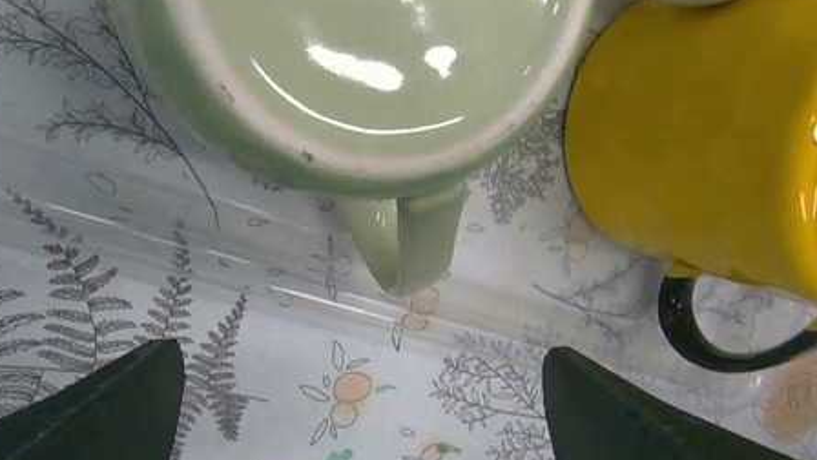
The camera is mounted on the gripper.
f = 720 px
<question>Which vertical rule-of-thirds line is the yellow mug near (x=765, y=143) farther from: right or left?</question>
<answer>left</answer>
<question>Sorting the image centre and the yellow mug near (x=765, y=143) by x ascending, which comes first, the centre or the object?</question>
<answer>the centre</answer>
